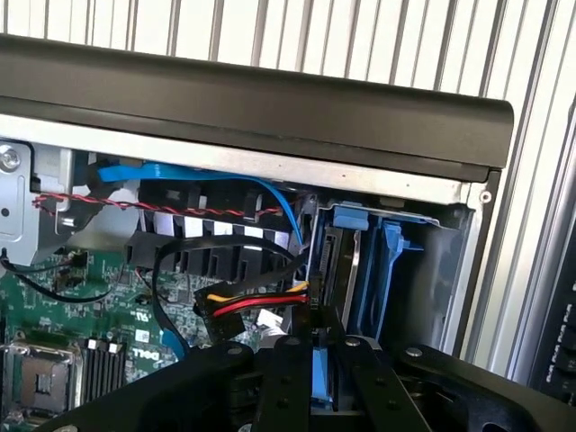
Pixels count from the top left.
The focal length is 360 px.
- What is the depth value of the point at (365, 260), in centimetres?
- 20.8 centimetres
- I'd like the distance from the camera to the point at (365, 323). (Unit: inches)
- 8.4 inches
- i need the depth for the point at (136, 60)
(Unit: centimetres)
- 15.7 centimetres
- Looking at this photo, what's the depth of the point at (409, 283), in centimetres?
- 21.8 centimetres
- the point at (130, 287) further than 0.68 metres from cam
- No
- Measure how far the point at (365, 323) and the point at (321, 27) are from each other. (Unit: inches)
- 9.8 inches
